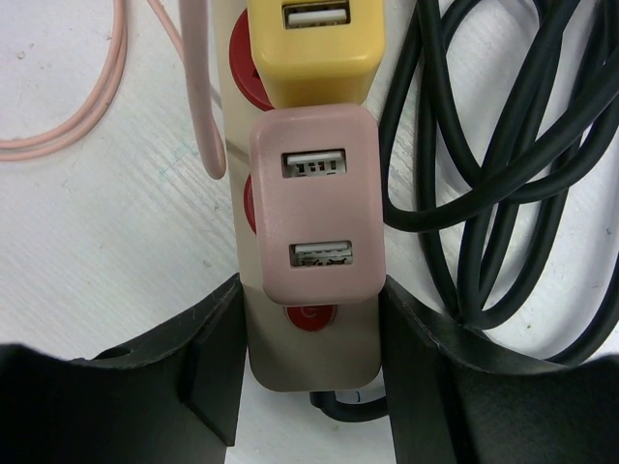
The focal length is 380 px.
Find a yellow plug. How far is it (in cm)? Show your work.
Position in the image: (311, 49)
Edge pixels: (251, 54), (383, 54)
Apparent span = 383 − 251 = 132 px
Physical span ≈ 2.9 cm
Depth = focal length × physical span ÷ apparent span = 380 × 2.9 ÷ 132 = 8.3 cm
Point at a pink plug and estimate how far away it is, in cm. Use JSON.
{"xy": [314, 203], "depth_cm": 9.1}
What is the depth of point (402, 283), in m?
0.16
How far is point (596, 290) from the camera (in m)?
0.15
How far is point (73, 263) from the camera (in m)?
0.16
